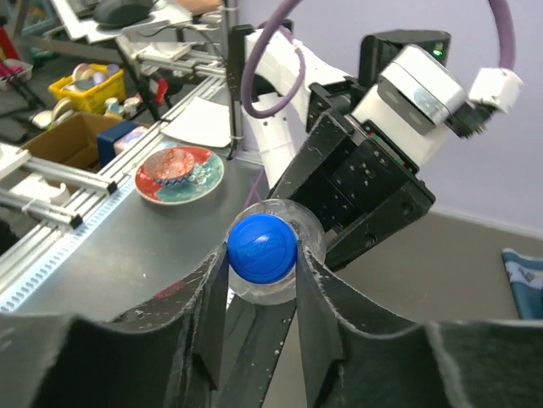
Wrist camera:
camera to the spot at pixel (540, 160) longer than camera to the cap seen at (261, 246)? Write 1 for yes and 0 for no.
1
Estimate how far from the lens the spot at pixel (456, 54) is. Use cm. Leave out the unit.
61
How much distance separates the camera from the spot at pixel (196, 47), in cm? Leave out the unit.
139
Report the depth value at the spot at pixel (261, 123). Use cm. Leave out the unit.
54
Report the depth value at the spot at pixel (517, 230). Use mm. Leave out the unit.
730
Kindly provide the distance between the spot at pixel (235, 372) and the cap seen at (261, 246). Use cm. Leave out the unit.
46
